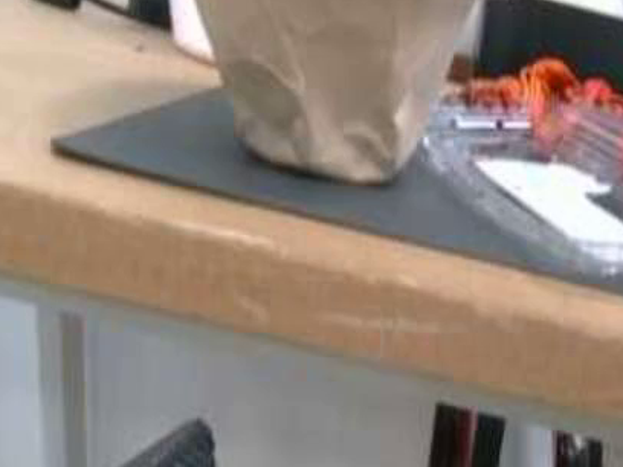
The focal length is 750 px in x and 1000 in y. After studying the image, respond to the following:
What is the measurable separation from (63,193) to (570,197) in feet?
0.668

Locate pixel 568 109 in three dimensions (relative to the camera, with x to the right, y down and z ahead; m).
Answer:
(0.142, -0.052, 0.396)

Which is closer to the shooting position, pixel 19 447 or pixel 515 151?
pixel 515 151

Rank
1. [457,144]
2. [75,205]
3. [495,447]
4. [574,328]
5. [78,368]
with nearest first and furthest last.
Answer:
[574,328] < [75,205] < [457,144] < [78,368] < [495,447]

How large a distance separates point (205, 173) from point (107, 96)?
121mm

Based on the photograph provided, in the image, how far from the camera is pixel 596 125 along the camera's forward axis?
0.370 m

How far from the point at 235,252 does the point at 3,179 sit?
70mm

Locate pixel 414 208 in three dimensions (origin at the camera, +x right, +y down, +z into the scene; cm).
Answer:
(4.0, -0.7, 27.9)

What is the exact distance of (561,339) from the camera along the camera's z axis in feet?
0.676

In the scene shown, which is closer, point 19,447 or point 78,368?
point 78,368

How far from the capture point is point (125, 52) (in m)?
0.517

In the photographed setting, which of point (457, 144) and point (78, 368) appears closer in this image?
point (457, 144)

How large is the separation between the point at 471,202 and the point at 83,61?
0.268m

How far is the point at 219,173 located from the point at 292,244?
2.42 inches

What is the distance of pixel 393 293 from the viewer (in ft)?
0.707

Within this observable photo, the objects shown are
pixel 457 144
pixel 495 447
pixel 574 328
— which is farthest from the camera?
pixel 495 447

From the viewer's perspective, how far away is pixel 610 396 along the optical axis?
20.4 centimetres

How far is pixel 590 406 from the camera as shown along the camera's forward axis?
0.206 m

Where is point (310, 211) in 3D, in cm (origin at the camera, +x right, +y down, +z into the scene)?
(0.1, -0.5, 25.4)

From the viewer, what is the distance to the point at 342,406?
93.7 centimetres

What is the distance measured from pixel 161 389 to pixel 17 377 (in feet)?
0.623

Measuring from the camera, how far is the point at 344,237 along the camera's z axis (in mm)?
240

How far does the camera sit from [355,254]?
229mm
